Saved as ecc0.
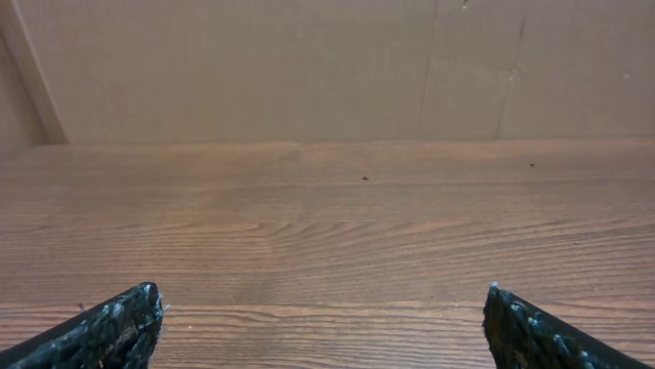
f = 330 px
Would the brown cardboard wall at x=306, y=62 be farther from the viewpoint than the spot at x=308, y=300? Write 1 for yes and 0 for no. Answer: 1
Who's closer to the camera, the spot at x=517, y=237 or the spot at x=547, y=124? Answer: The spot at x=517, y=237.
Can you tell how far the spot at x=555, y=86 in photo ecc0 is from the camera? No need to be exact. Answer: 575 mm.
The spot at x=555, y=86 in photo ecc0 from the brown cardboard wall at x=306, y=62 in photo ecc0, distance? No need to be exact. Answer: 435 mm.
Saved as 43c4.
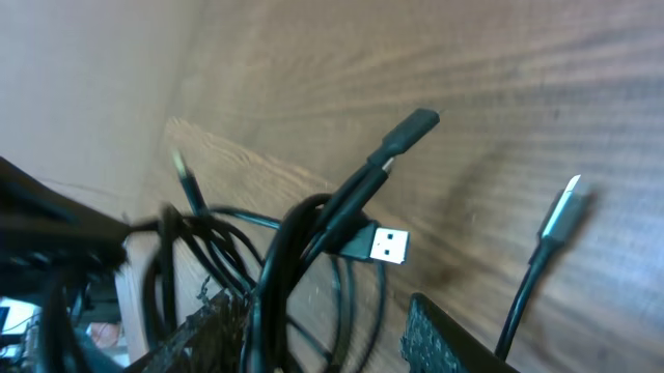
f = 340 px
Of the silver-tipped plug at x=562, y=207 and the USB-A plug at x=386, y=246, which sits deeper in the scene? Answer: The silver-tipped plug.
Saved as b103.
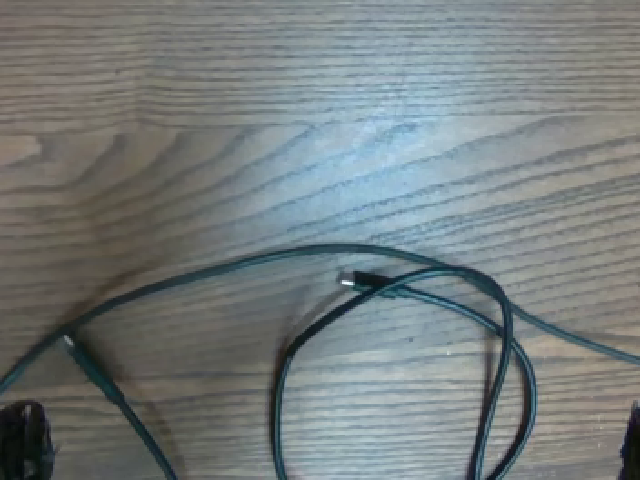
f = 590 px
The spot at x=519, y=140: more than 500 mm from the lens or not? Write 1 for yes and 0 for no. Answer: 0
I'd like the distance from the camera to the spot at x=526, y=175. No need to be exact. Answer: 315 mm.
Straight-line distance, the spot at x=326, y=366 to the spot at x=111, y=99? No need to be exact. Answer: 172 mm.
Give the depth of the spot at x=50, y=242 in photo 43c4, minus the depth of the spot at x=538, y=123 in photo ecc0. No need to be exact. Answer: -515 mm.
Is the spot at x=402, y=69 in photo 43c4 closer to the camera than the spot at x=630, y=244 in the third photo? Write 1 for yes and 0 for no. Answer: 1
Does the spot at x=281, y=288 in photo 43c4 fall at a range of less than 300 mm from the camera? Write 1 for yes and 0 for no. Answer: 1
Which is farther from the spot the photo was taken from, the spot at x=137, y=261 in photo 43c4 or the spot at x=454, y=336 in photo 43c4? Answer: The spot at x=137, y=261 in photo 43c4.
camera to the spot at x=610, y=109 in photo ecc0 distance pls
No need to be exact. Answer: 594 mm.
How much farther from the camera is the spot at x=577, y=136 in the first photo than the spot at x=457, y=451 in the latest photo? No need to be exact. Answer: 299 mm.
